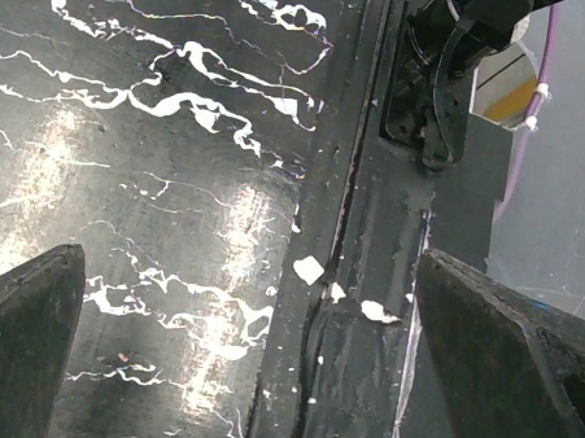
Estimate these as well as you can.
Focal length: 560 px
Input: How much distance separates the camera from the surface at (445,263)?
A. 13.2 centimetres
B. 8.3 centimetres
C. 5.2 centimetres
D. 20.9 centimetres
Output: A.
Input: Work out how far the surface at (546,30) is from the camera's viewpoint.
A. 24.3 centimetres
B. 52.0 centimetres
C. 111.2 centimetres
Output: B.
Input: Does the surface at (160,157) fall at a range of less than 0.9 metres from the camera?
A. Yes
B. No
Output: A.
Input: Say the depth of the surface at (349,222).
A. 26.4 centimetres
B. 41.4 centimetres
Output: B.
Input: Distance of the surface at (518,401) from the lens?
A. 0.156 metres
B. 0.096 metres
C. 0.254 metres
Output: B.
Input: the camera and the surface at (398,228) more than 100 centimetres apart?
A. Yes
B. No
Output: B.
